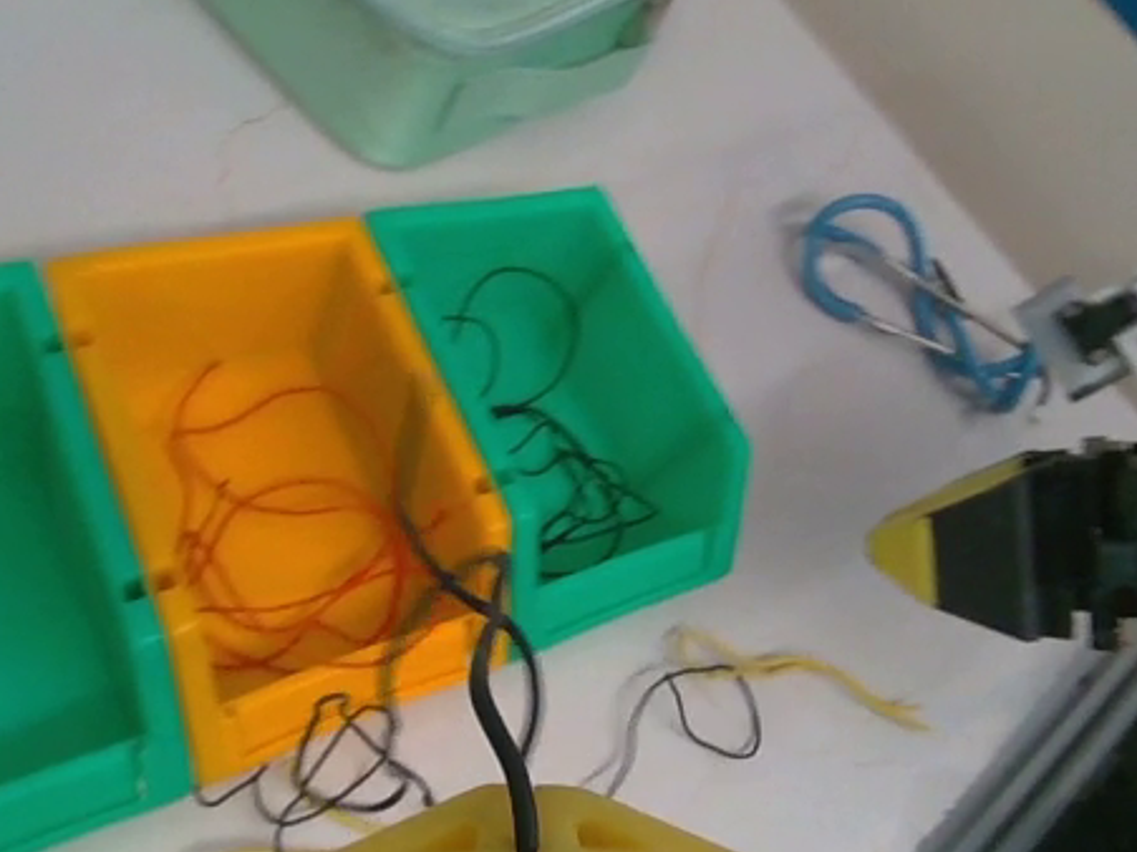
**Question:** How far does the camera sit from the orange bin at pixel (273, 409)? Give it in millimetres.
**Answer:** 423mm

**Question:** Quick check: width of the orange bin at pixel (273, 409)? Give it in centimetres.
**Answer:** 12.0cm

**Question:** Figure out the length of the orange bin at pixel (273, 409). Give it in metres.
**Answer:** 0.175m

